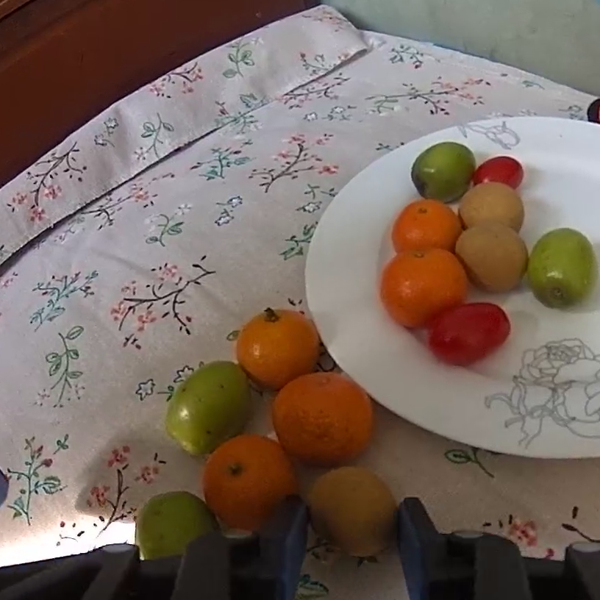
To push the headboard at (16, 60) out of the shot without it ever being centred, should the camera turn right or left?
right
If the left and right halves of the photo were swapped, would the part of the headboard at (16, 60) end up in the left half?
no
